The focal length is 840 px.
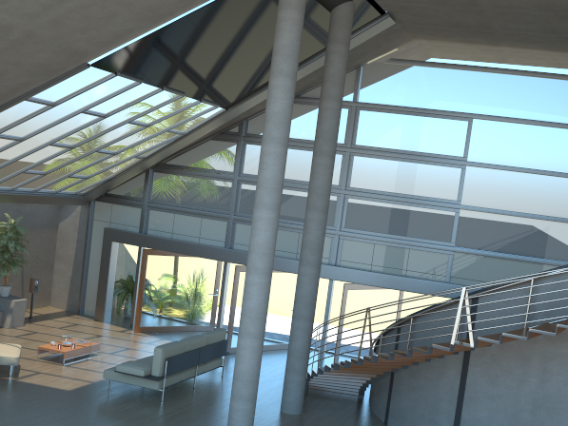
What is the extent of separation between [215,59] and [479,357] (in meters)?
6.55

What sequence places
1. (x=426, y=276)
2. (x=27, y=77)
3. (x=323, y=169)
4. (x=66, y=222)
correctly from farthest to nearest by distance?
(x=66, y=222) > (x=426, y=276) > (x=323, y=169) > (x=27, y=77)

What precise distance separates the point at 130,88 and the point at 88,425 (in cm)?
557

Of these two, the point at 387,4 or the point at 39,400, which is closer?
the point at 39,400

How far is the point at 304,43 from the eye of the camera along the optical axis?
15.2 metres

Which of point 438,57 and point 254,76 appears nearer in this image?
point 254,76

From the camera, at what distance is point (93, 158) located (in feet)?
58.1

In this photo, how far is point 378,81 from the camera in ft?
58.5

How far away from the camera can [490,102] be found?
17181mm

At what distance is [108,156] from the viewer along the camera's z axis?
17.9m

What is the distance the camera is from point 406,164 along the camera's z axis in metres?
17.6

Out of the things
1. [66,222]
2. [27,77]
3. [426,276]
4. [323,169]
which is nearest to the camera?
[27,77]

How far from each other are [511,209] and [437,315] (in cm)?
472

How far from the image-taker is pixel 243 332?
39.2ft

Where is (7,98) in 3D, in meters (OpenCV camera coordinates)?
(-4.19, -1.73, 13.11)

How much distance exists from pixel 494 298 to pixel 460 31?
5.95m

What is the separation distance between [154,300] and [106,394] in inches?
232

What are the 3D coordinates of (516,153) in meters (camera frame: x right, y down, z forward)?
(4.70, -1.20, 17.03)

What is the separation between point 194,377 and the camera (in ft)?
49.7

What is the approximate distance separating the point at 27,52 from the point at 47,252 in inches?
407

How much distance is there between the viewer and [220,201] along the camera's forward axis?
19226mm

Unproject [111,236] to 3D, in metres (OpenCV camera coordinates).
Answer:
(-4.11, 0.57, 20.35)

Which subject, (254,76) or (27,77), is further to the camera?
(254,76)
